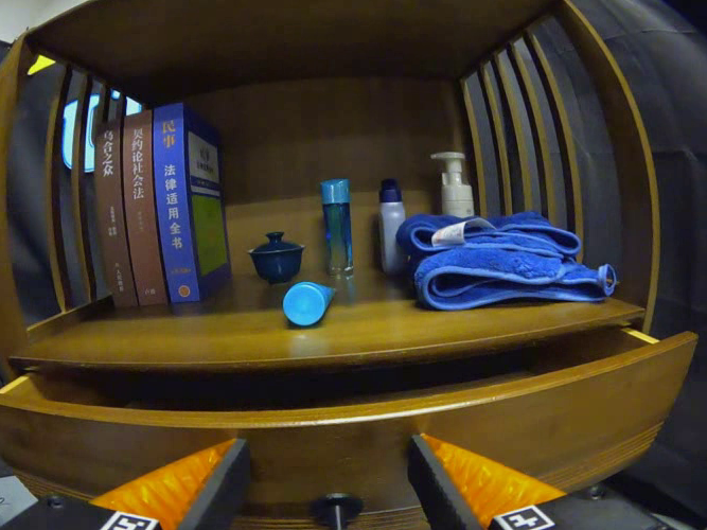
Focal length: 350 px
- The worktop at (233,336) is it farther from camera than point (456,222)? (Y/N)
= N.
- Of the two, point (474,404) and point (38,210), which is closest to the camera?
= point (474,404)
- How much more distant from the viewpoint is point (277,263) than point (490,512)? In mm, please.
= 345
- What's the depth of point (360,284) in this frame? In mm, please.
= 393
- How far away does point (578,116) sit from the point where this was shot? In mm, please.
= 708
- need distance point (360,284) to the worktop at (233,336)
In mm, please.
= 190
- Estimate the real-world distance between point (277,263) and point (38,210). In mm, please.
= 934
